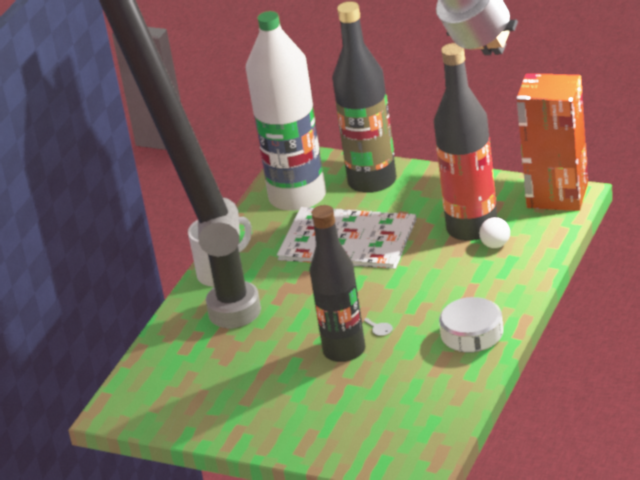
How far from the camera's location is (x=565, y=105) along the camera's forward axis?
306.9cm

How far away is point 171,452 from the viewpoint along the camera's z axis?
286.3 cm

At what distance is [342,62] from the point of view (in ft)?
10.41

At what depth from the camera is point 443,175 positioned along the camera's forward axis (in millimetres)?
3103

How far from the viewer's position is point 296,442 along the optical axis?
2838 mm

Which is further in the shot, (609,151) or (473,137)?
(609,151)

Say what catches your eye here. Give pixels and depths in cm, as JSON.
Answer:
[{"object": "bottle", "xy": [284, 118], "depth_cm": 317.4}]

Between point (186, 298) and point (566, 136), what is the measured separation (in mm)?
591

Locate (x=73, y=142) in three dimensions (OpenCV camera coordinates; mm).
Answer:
(-385, -152, 3402)

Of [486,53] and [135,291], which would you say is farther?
[135,291]

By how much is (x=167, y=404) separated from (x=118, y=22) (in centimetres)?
52.7

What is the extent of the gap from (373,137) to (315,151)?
0.09m

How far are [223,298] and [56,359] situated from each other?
19.91 inches

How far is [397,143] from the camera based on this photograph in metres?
4.89

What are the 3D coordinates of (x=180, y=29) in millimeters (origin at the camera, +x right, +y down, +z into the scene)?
(-349, -526, 5440)

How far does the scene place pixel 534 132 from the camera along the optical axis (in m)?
3.11

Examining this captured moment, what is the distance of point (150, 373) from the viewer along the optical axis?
2995 mm

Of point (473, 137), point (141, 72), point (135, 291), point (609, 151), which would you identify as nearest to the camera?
point (141, 72)
